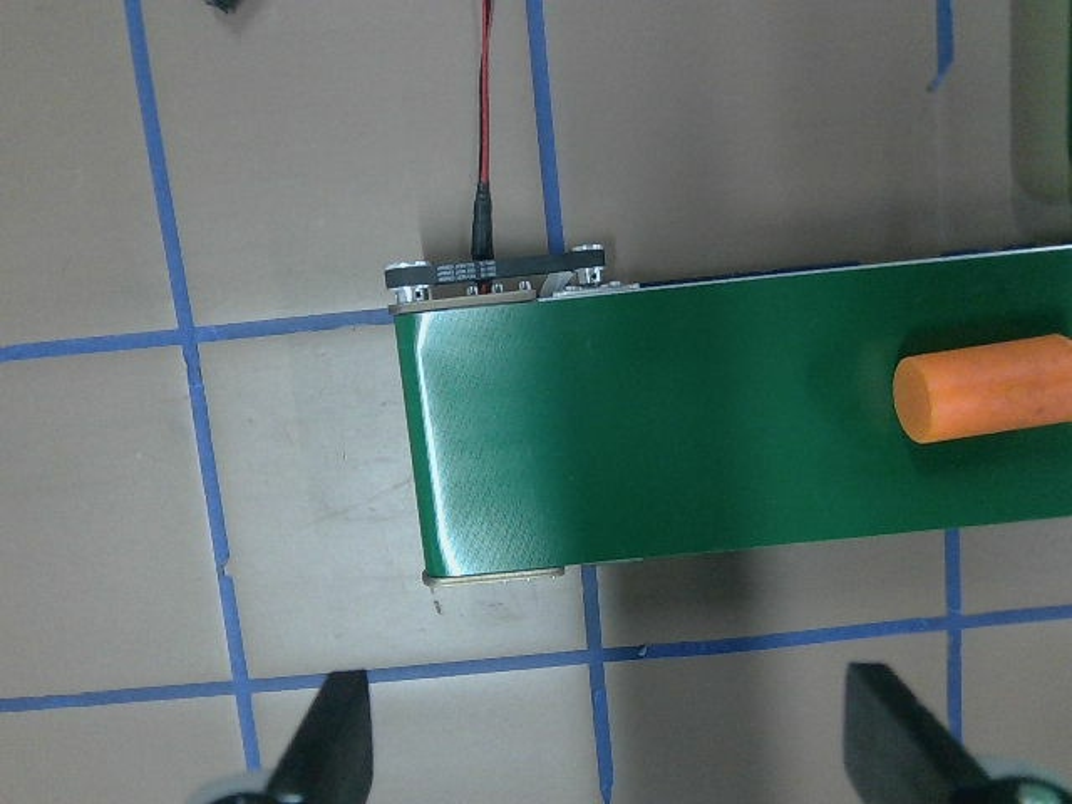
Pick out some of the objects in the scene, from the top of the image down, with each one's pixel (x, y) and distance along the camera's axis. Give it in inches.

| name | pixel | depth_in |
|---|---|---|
| orange cylinder | [1020, 384] | 15.3 |
| green conveyor belt | [741, 412] | 16.8 |

